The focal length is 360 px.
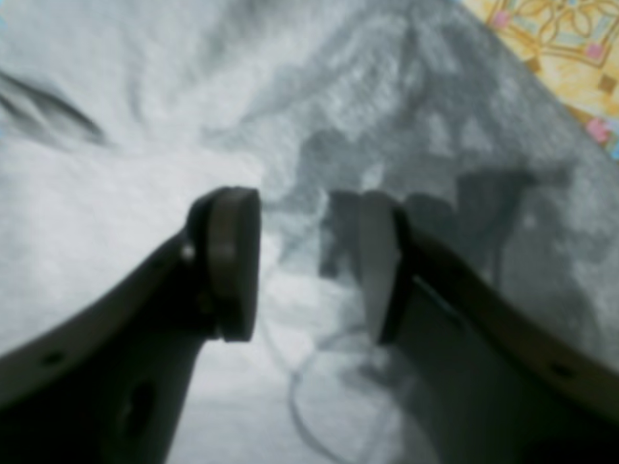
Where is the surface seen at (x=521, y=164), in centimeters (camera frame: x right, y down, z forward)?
(10.4, -3.3, 17.8)

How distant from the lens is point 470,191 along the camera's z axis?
182 millimetres

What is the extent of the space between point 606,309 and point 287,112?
18.5 centimetres

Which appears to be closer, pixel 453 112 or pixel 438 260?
pixel 438 260

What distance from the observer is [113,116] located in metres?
0.212

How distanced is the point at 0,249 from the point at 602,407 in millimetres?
300

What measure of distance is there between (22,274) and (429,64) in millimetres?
273

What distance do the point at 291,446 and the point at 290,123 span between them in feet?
0.583

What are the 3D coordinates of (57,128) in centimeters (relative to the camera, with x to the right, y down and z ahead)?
(-15.5, -6.4, 21.8)

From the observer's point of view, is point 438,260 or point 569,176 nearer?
point 438,260

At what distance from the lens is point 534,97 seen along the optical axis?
17.7 cm

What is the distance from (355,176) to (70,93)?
18.0 cm

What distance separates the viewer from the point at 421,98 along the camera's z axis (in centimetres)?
18.5

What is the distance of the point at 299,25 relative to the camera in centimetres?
19.4

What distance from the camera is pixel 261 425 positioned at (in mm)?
201

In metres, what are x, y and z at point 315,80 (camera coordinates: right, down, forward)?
(0.003, -0.081, 0.193)

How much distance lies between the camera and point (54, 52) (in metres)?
0.217

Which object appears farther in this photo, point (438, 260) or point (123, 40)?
point (123, 40)

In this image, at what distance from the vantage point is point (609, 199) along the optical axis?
17.2cm

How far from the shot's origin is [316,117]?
193 mm

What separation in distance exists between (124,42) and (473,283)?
0.756 ft
